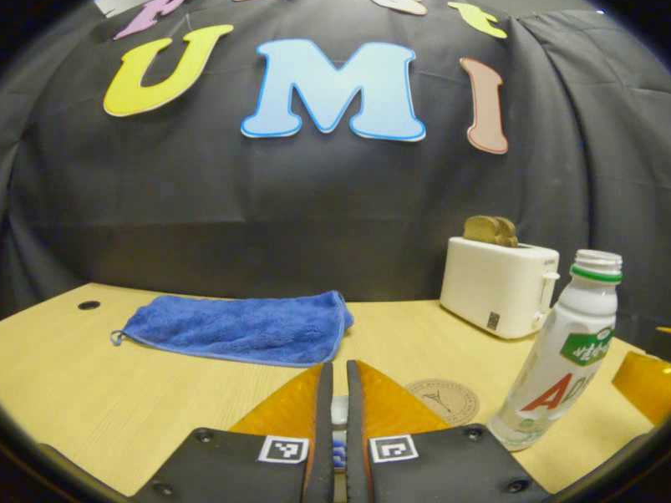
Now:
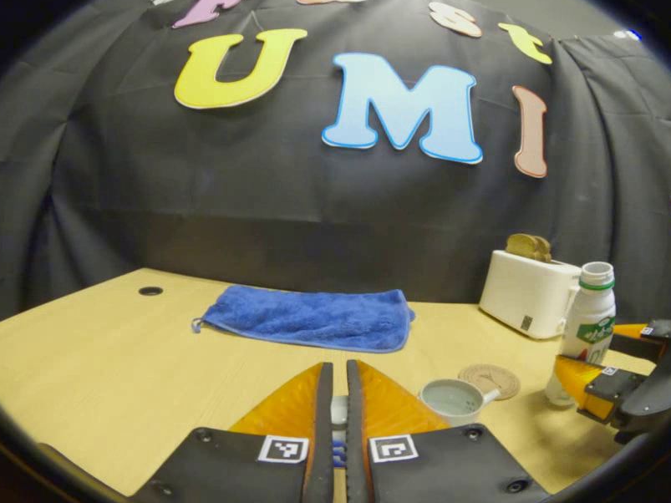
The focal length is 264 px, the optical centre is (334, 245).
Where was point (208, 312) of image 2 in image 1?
[127, 325]
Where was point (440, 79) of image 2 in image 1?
[374, 56]
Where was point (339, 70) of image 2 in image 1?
[263, 59]
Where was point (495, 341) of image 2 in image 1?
[454, 345]
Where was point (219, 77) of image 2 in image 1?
[144, 82]
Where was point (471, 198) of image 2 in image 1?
[419, 181]
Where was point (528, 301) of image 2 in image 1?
[494, 294]
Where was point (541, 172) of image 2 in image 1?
[501, 148]
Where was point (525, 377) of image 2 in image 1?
[486, 391]
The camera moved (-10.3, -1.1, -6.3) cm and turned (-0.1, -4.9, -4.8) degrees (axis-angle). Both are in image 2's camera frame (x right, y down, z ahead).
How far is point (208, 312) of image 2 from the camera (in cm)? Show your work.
Match in image 1: (127, 325)
Lens distortion: too large to triangulate
Depth by eye ~ 41.0 cm
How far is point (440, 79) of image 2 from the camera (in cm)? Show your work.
Match in image 1: (374, 56)
Lens distortion: too large to triangulate
Depth by eye ~ 54.3 cm
